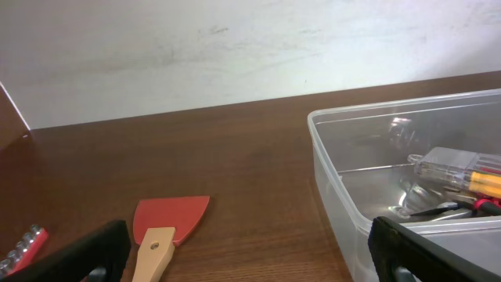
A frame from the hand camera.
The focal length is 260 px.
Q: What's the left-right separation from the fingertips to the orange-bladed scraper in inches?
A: left: 4.1
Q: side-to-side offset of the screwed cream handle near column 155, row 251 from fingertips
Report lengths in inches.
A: left: 4.0
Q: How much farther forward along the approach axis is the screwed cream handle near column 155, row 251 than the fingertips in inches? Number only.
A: 4.7
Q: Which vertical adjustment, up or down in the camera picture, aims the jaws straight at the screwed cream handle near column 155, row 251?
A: down
